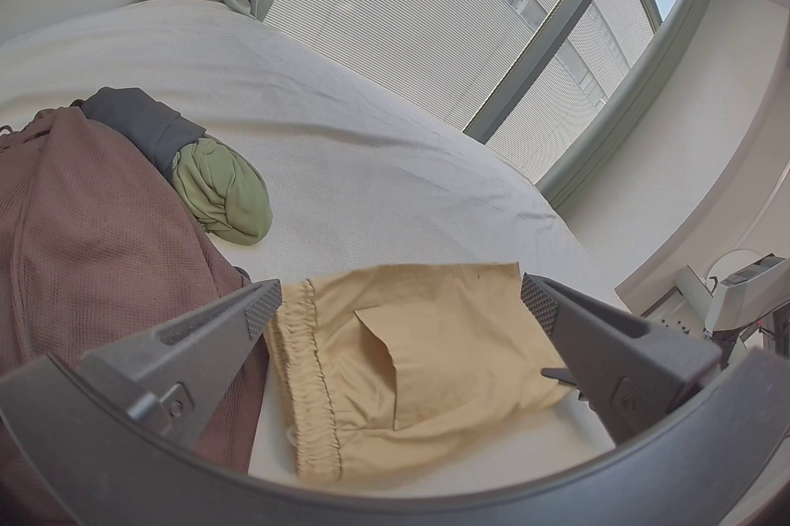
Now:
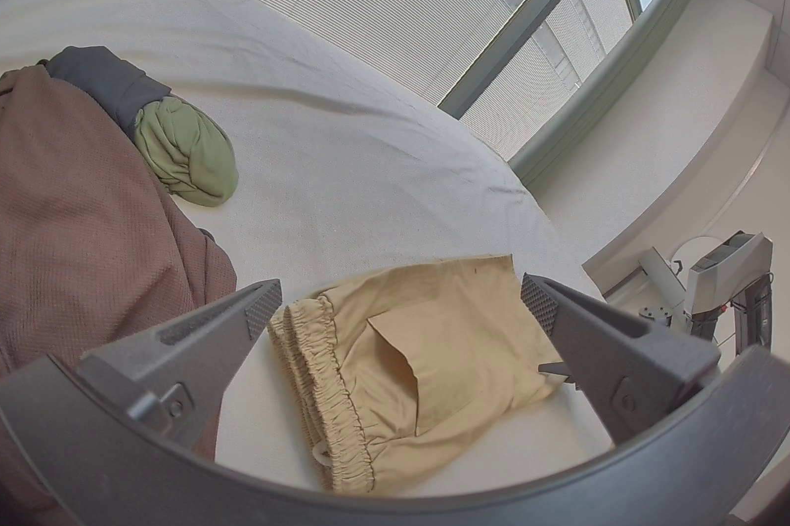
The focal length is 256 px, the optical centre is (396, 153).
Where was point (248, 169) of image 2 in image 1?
[281, 207]
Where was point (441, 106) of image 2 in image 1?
[467, 131]
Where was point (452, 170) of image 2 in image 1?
[479, 198]
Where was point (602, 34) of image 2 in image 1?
[625, 47]
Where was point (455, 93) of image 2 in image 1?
[480, 117]
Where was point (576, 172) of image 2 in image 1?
[606, 191]
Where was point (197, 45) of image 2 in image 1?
[228, 83]
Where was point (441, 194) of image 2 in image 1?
[470, 224]
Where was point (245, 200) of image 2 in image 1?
[279, 238]
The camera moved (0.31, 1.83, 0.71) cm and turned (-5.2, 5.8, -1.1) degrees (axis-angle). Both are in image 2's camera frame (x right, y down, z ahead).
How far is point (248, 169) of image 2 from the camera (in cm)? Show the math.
Same point in image 1: (281, 207)
Lens distortion: too large to triangulate
Depth ≈ 28.5 cm
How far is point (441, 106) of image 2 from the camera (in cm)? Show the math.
Same point in image 1: (467, 131)
Lens distortion: small
With the camera's turn undone = (467, 131) rotated by (5.2, -5.8, 1.1) degrees = (441, 109)
Shift in y = 109 - 106 = 3 px, too small to triangulate
Depth ≈ 156.2 cm
